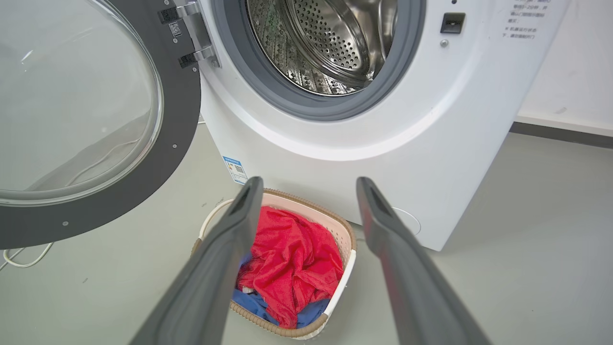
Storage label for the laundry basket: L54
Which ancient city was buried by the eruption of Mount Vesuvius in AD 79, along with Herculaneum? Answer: Pompeii was buried along with Herculaneum.
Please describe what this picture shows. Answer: An open gripper is above a basket of red and blue fabric, which sits on a grey floor in front of a white front-loading machine with its round door open.
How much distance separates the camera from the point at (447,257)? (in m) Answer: 0.545
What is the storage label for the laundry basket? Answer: The laundry basket's storage label is L54.
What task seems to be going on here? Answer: Doing laundry with a washing machine
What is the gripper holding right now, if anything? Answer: Nothing, it is open and empty
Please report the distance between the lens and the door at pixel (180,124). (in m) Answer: 0.464
